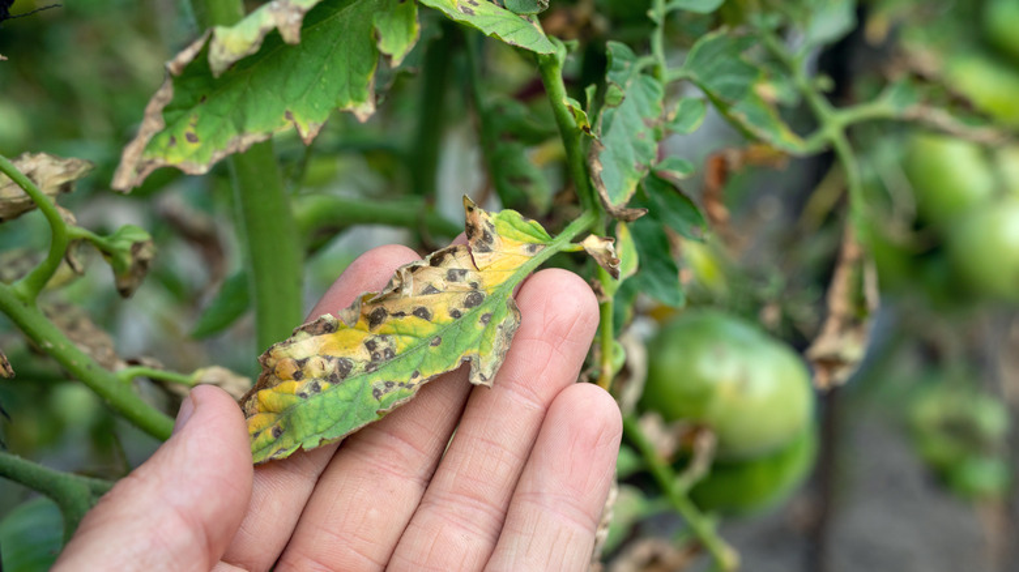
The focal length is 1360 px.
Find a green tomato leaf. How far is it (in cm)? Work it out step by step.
Pixel: (397, 338)
Endpoints: (251, 438), (549, 237)
Span in pixels = √((549 - 251)² + (438 - 237)²) = 359 px
Actual span ≈ 9.0 cm
Depth = focal length · actual span / span in pixels = 1360 · 9.0 / 359 = 34.1 cm
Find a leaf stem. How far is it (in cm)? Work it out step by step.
Pixel: (567, 126)
Endpoints: (553, 38), (589, 210)
Span in pixels = √((589 - 553)² + (210 - 38)²) = 176 px
Actual span ≈ 4.4 cm
Depth = focal length · actual span / span in pixels = 1360 · 4.4 / 176 = 34.0 cm
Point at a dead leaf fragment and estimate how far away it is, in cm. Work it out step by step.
Pixel: (845, 317)
Endpoints: (830, 388), (851, 227)
Span in pixels = √((851 - 830)² + (388 - 227)²) = 162 px
Actual span ≈ 5.5 cm
Depth = focal length · actual span / span in pixels = 1360 · 5.5 / 162 = 46.2 cm
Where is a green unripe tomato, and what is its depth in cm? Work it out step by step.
Pixel: (728, 383)
Endpoints: (649, 344), (809, 422)
Span in pixels = √((809 - 649)² + (422 - 344)²) = 178 px
Actual span ≈ 6.8 cm
Depth = focal length · actual span / span in pixels = 1360 · 6.8 / 178 = 52.0 cm
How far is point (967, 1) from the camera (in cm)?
67.1
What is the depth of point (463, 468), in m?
0.37
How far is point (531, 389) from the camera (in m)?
0.36
